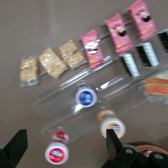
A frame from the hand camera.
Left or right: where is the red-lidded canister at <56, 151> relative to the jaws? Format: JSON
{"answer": "left"}
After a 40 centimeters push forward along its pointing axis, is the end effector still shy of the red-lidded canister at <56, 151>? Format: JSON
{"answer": false}
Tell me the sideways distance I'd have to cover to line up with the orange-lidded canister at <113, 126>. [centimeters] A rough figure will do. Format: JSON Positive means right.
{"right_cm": 10}
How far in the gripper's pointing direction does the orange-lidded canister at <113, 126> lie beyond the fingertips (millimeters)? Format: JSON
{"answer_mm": 176}
